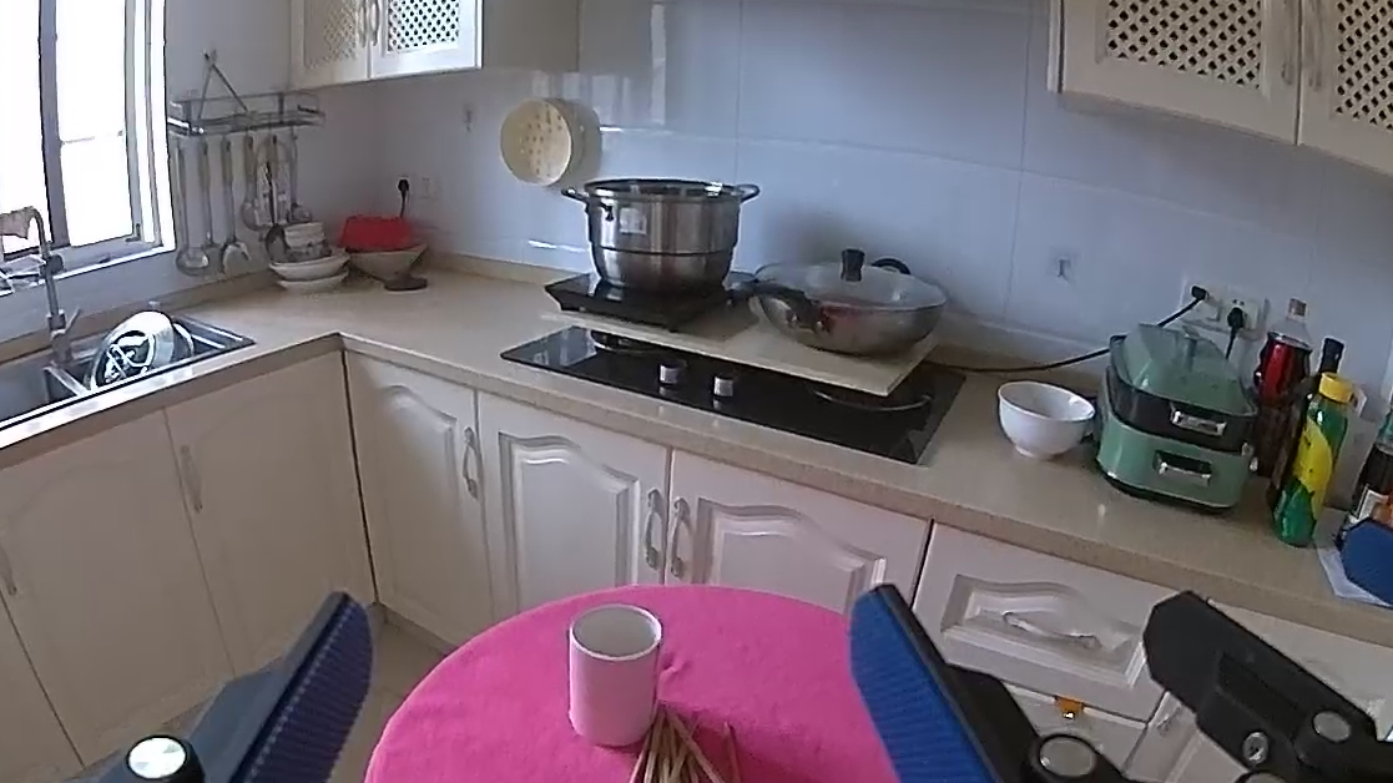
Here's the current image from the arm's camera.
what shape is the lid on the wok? It's round and slightly domed, with a knob in the middle.
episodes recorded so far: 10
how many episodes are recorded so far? 10 episodes
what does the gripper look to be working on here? It looks like a tabletop handling task, possibly putting the thin wooden sticks into the white cup.
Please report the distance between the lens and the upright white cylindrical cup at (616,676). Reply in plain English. Depth: 24.3 inches.
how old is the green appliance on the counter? Can't tell its age from a photo.
